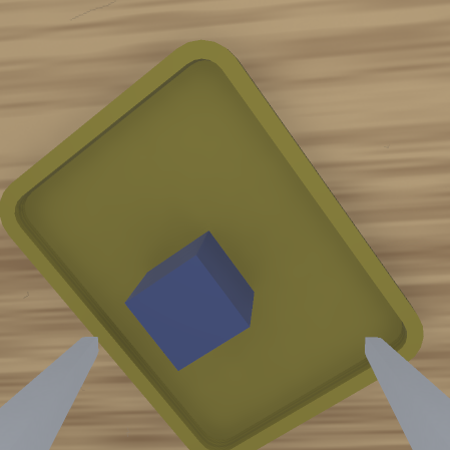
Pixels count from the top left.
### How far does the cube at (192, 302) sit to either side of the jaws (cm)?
From here, 1.2 centimetres left.

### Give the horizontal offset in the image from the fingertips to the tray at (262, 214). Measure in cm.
My estimate is 1.0 centimetres right.

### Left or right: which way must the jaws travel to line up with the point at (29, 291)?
From what I can see, left.

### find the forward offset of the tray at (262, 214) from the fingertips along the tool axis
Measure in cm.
It's 6.7 centimetres.

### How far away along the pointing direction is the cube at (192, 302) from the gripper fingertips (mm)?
42 millimetres forward.

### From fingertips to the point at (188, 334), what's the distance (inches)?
Roughly 1.9 inches.

